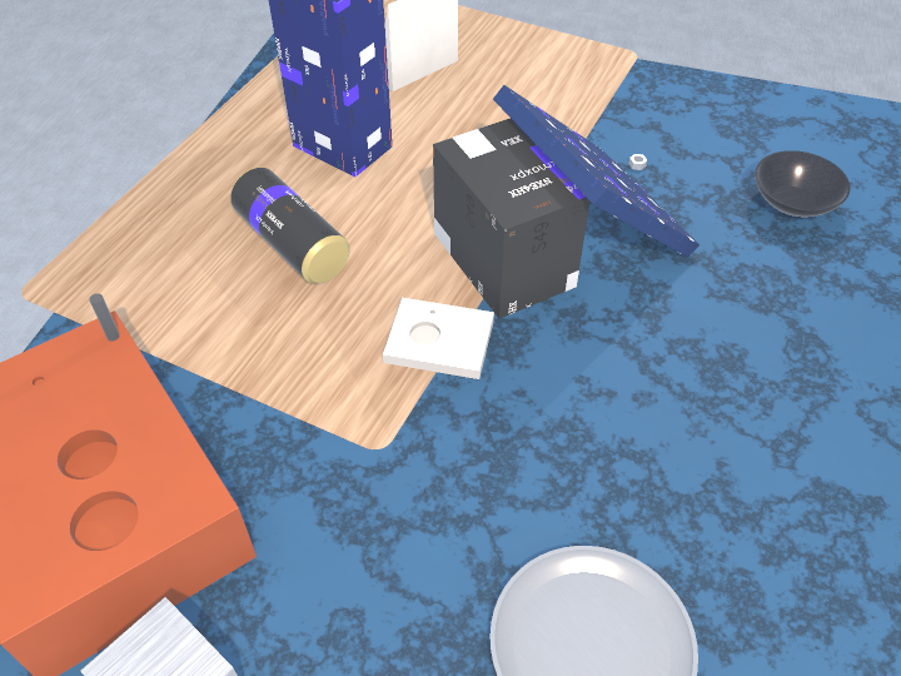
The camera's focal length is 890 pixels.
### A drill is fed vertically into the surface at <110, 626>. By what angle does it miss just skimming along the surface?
0°.

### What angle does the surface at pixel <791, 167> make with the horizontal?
50°.

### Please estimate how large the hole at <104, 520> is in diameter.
4 centimetres.

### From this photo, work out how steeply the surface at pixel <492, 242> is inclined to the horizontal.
90°.

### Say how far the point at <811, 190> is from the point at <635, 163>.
18 centimetres.

